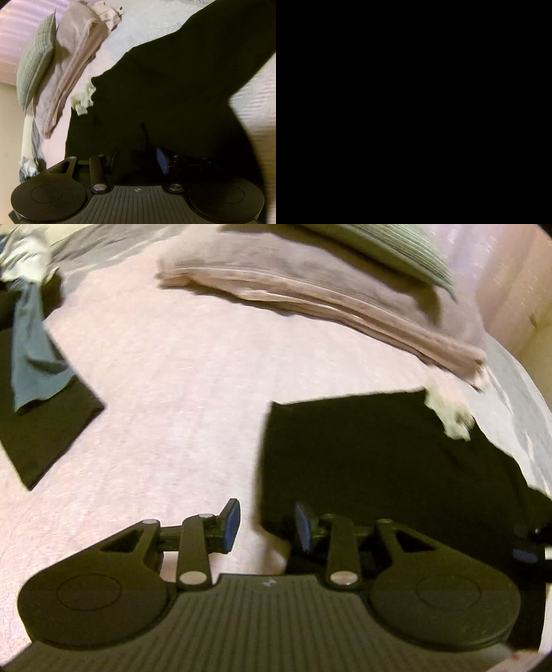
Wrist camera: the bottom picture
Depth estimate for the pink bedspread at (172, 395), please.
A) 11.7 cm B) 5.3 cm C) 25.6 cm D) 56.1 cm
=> C) 25.6 cm
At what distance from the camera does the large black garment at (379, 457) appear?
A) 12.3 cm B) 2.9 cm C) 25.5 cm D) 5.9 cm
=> C) 25.5 cm
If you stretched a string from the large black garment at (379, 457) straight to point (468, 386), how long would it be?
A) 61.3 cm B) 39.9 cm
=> B) 39.9 cm
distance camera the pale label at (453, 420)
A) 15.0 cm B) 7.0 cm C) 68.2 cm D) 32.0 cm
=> D) 32.0 cm
